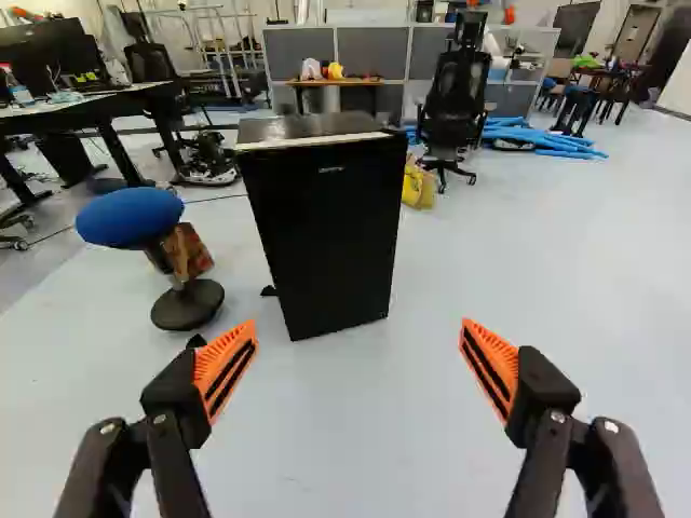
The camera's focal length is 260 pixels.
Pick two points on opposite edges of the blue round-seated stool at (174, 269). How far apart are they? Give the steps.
True size ≈ 58.2 cm
Edges: (110, 193), (213, 316)
Size in pixels = sqrt((213 - 110)^2 + (316 - 193)^2) = 160 px
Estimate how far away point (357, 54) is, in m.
2.803
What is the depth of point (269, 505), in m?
0.705
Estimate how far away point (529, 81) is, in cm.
303.8
